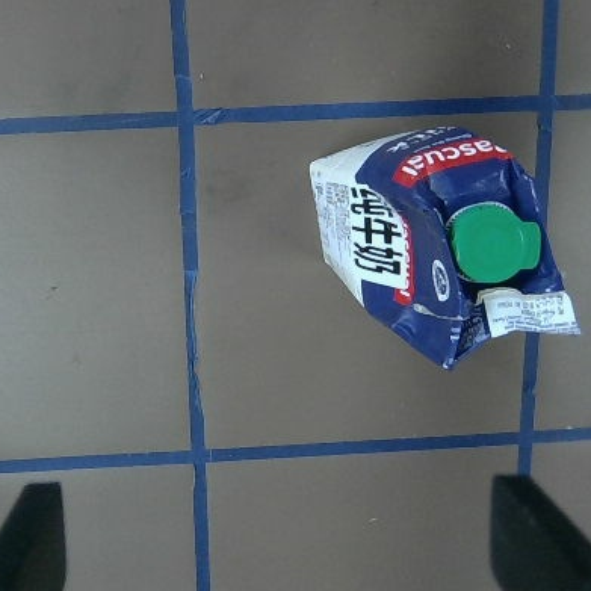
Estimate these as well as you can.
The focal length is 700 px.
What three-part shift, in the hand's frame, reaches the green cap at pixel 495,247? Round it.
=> 10 cm to the right, 4 cm up and 12 cm forward.
